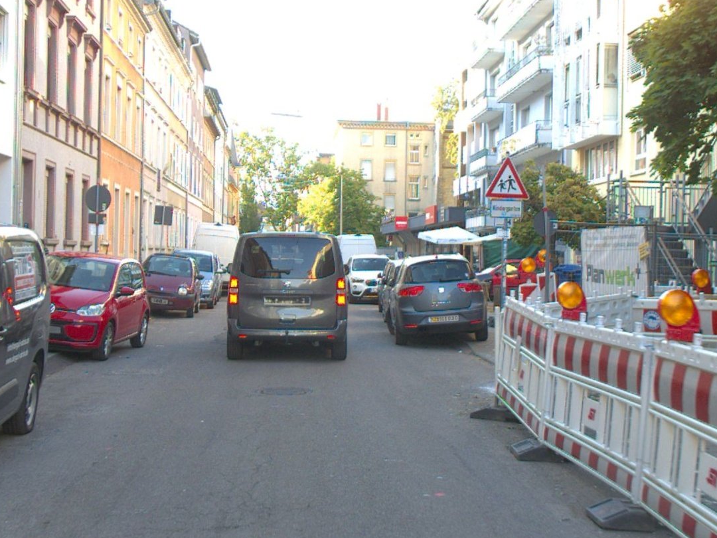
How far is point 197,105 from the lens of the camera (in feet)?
233

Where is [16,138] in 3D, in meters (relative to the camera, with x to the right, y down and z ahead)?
(-7.50, -2.73, 23.24)

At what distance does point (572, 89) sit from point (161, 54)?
69.3ft

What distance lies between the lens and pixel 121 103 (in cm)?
3841

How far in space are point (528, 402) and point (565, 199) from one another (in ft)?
57.1

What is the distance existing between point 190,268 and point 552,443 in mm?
19995

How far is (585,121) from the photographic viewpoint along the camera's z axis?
35.9 meters

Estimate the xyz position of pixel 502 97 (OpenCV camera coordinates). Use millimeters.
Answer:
(6591, -7453, 49017)

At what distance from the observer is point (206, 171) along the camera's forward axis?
79.4m

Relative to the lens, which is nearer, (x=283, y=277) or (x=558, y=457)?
(x=558, y=457)

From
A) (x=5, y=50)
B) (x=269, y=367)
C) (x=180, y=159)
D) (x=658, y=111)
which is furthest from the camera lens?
(x=180, y=159)

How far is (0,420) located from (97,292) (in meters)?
7.84

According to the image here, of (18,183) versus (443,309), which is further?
(18,183)

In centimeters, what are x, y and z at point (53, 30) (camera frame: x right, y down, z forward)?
(-786, -586, 2725)

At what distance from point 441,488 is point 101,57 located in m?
28.8

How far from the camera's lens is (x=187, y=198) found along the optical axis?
210 feet

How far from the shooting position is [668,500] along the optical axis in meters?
6.23

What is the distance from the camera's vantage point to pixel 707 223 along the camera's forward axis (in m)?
23.4

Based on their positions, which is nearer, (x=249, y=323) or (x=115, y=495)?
(x=115, y=495)

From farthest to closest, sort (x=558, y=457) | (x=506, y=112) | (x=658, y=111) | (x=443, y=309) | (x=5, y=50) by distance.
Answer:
(x=506, y=112) → (x=5, y=50) → (x=443, y=309) → (x=658, y=111) → (x=558, y=457)

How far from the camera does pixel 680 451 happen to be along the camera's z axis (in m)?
6.19

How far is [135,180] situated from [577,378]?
35587mm

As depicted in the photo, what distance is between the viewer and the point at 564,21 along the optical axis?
127ft
